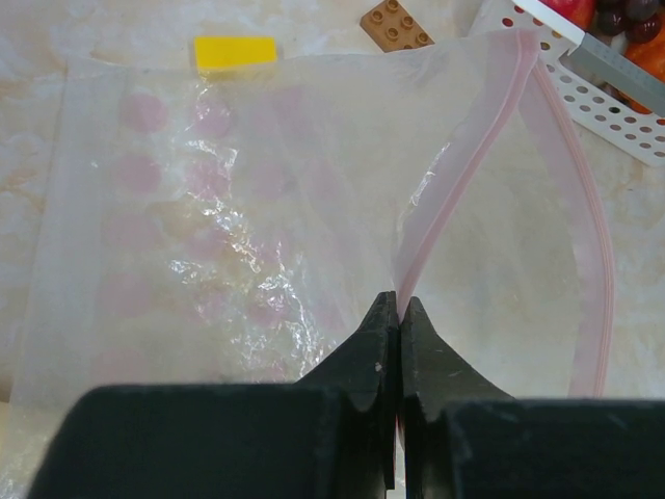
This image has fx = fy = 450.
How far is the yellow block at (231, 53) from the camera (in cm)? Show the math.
Physical span ≈ 5.0 cm
Opposite edges: (195, 53), (275, 53)
Span in pixels = 275 − 195 = 80 px
Depth = focal length × physical span ÷ span in pixels = 450 × 5.0 ÷ 80 = 28.1 cm
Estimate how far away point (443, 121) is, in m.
0.311
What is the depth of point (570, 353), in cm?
33.1
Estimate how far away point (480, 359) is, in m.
0.315
